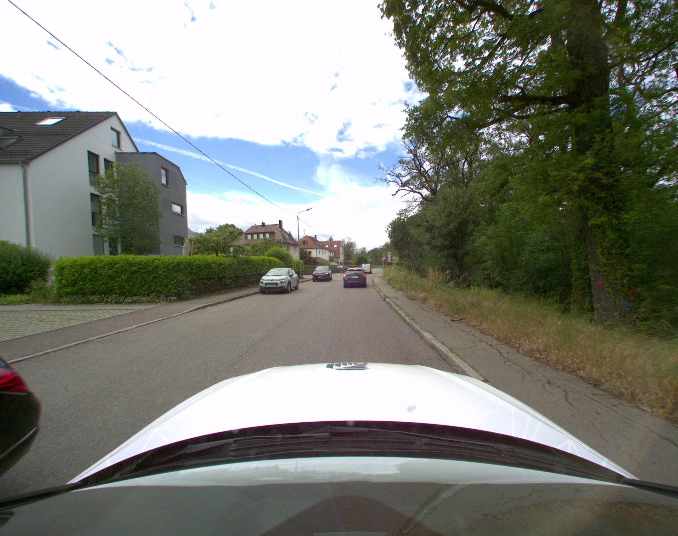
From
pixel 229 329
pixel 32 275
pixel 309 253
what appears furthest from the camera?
pixel 309 253

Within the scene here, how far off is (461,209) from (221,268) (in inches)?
552

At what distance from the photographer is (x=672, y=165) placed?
5.58 meters

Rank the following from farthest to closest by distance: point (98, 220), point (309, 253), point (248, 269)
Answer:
point (309, 253) → point (98, 220) → point (248, 269)

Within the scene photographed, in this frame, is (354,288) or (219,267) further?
(354,288)

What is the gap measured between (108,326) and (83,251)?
15.9 meters

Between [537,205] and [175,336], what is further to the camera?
[537,205]

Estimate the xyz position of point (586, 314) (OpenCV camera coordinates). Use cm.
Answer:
(474, 92, 494)

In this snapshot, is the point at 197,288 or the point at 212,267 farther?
the point at 212,267

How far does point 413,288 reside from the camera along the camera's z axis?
12580 millimetres

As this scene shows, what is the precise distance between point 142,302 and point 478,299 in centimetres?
1216

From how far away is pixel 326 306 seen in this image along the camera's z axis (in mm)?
10201

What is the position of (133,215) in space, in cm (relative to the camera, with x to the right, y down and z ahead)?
(-1482, -353, 1788)

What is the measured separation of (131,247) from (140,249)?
3.42ft

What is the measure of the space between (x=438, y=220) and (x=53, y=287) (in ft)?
62.1

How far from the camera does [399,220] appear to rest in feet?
107

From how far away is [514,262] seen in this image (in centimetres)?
1845

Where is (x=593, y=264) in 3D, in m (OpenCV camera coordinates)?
(6.97, -0.04, 7.08)

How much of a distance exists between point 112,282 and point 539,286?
20.3 metres

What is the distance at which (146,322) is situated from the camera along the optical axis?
23.3 ft

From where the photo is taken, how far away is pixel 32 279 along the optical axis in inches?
431

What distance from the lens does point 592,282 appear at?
7.22 m

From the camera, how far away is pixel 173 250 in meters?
22.1
